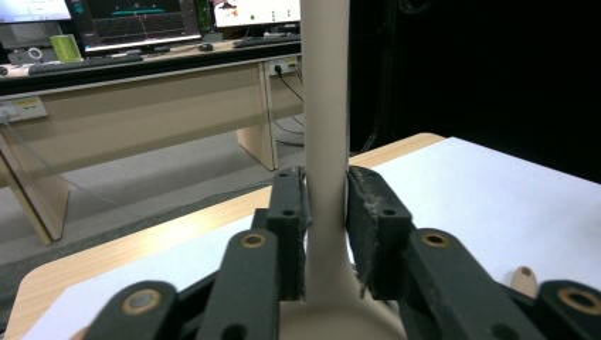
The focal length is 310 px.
Question: Pixel (520, 176): how much farther than pixel (335, 190) (cm)?
Answer: 41.2 centimetres behind.

Question: Compute the depth of pixel (532, 278) in camera coordinates. I need it in cm.
Answer: 31.7 centimetres or so.

Question: Tell me which of pixel (418, 200) and pixel (162, 116) is more distant from the lens.
Answer: The farther one is pixel (162, 116).

